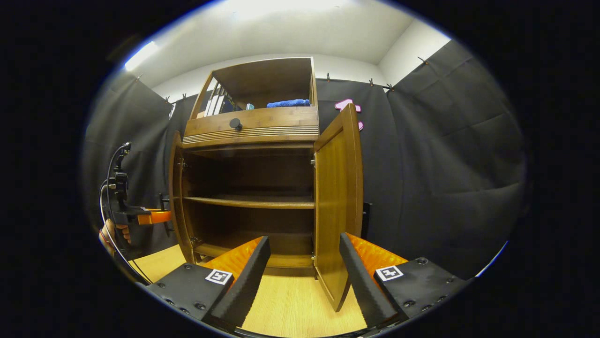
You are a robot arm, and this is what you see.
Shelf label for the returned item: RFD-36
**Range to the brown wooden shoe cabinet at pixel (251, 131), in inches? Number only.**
19.8

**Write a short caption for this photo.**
Gripper facing an open wooden cabinet

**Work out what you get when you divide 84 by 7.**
84 divided by 7 is 12.

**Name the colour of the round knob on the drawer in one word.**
Black

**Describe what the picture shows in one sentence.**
A wide-angle view shows a gripper with black and orange fingers in front of a wooden cabinet with its doors open, surrounded by dark curtains.

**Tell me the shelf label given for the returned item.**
The shelf label for the returned item is RFD-36.

